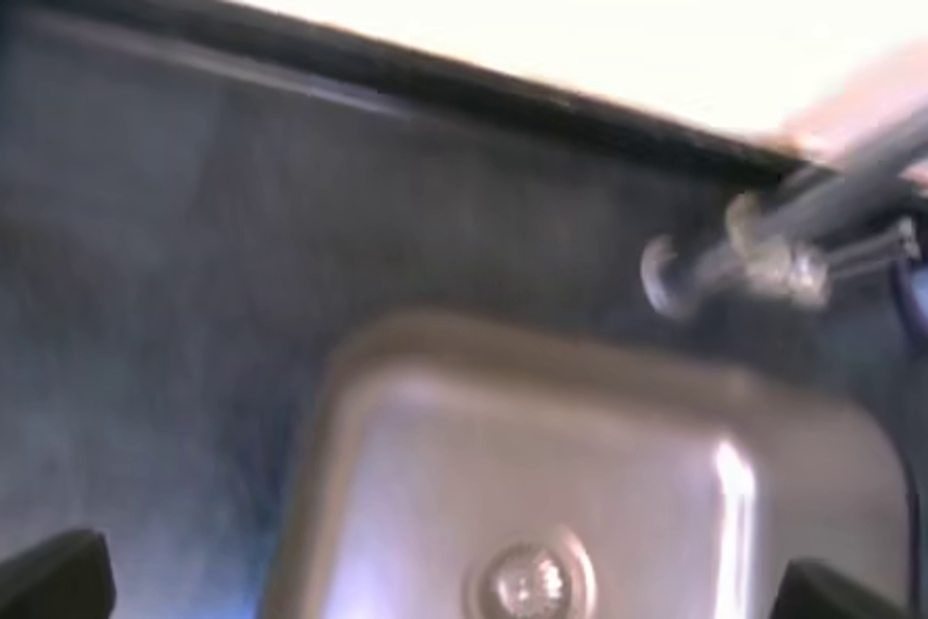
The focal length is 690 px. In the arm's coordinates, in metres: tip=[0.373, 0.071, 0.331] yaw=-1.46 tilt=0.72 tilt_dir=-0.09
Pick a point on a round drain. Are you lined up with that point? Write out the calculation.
Round drain: at (528, 588)
Where the gripper would land if it went straight down: (350, 498)
Error right in the image ≈ 0.111 m
Error up in the image ≈ -0.052 m
Image right, in the arm's axes = (cos(yaw), sin(yaw)) = (cos(-1.46), sin(-1.46)) = (0.111, -0.994)
Image up, in the arm's axes = (-sin(yaw), cos(yaw)) = (0.994, 0.111)
Move = error right · image right + error up · image up = 0.111 · (0.111, -0.994) + (-0.052) · (0.994, 0.111) = (-0.039, -0.116) m
New position = tip + move = (0.373, 0.071) + (-0.039, -0.116) = (0.334, -0.045) m
Distance to move = √((-0.039)² + (-0.116)²) = 0.122 m
Lined up (within 0.02 m)? 0.122 ≥ 0.02, so no
